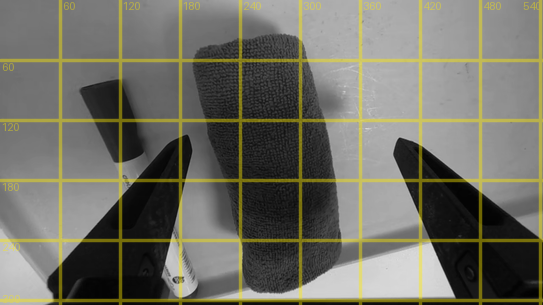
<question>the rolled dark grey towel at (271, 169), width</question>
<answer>~5.1 cm</answer>
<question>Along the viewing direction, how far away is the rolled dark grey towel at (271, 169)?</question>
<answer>~11.2 cm</answer>
